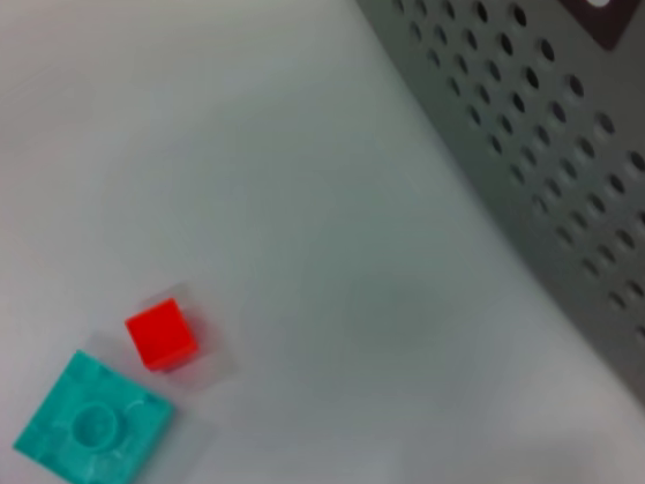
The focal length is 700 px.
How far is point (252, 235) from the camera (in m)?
0.220
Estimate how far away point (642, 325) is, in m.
0.171
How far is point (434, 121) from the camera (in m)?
0.218
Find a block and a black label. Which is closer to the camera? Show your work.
Block: at (98, 423), depth ≈ 19.6 cm
Black label: at (604, 7), depth ≈ 12.1 cm
Comparison: 12.1 < 19.6
Answer: black label
